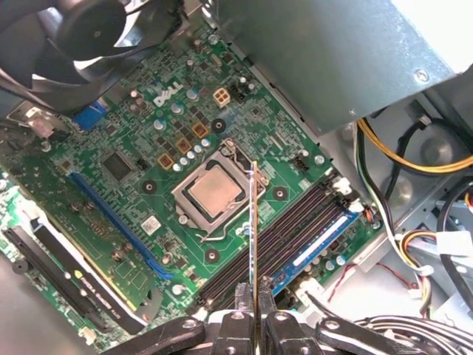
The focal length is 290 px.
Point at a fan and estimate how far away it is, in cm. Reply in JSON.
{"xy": [46, 35], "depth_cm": 13.0}
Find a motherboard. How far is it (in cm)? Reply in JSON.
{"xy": [138, 181], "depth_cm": 23.6}
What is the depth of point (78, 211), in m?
0.191
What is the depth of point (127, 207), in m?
0.235
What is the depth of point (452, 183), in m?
0.256
